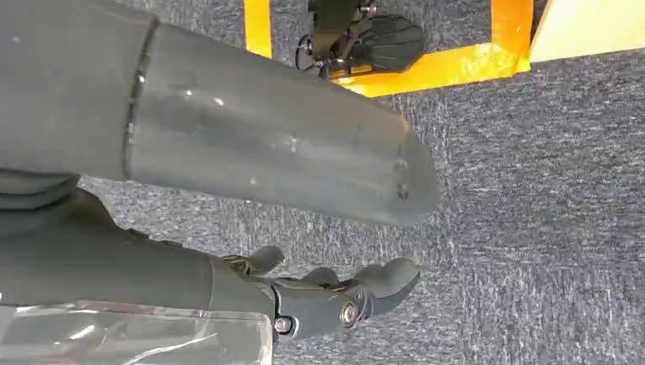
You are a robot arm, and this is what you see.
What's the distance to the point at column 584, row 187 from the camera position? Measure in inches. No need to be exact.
20 in.
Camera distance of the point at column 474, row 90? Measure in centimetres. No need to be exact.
58 cm.
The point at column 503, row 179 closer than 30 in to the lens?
Yes.
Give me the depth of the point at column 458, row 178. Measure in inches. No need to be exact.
23 in.
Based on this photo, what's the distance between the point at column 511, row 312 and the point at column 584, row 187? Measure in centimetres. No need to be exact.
22 cm.
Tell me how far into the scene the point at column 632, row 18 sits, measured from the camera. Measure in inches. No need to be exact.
16 in.
